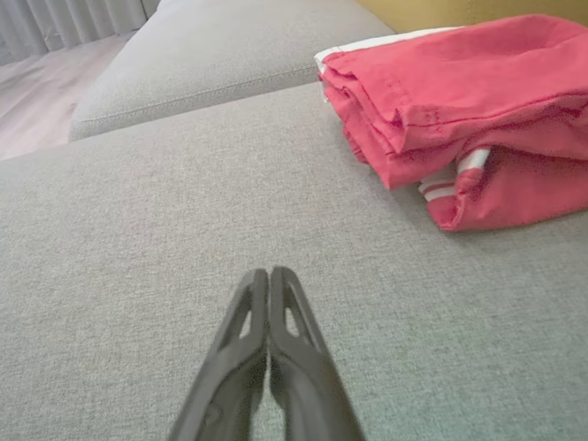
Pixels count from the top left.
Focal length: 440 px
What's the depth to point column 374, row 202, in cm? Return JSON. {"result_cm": 24.8}
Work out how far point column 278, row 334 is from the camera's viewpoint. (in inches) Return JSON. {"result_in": 3.1}
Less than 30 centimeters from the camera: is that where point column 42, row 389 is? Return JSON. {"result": true}
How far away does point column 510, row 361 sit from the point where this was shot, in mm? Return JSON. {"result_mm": 167}
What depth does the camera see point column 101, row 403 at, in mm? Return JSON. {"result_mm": 175}
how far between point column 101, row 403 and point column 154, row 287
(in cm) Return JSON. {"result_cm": 6.3}
